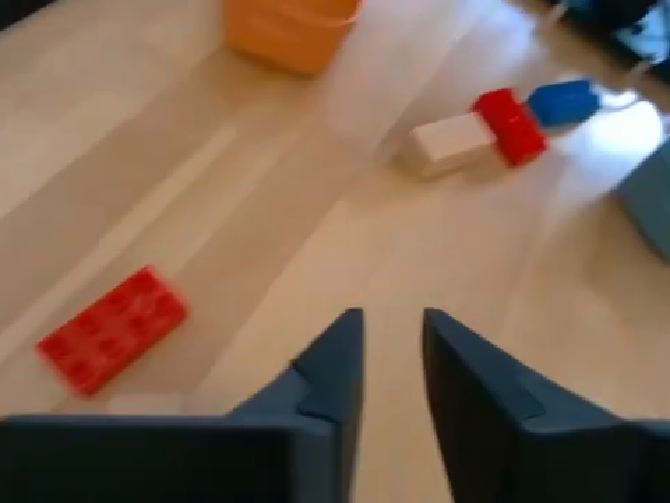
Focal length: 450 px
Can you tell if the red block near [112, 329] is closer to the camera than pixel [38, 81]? yes
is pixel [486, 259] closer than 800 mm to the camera yes
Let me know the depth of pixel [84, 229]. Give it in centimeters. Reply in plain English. Looking through the camera, pixel [84, 229] is about 26 cm away.
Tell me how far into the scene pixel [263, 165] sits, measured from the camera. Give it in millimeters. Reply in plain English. Pixel [263, 165] appears at a camera distance of 308 mm.
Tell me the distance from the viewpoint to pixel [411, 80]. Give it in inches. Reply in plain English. Pixel [411, 80] lies at roughly 15 in from the camera.
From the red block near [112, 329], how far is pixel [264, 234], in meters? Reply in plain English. The red block near [112, 329] and pixel [264, 234] sit about 0.10 m from each other.
